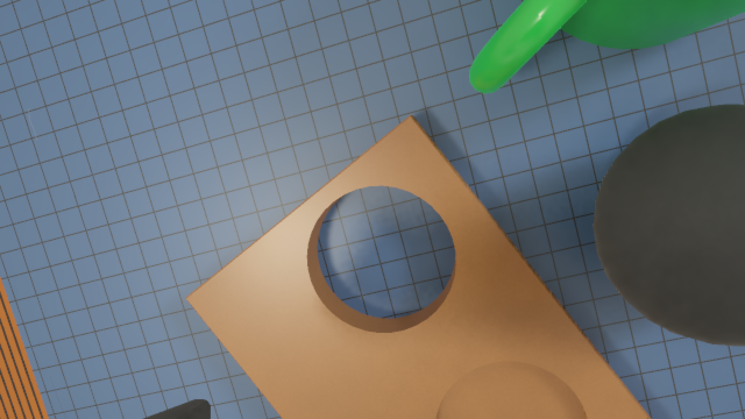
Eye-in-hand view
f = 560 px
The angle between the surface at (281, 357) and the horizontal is 0 degrees.
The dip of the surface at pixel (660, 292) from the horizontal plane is 51 degrees.
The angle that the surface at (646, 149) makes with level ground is 76 degrees.
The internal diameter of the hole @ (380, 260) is 5 centimetres.
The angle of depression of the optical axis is 79 degrees.
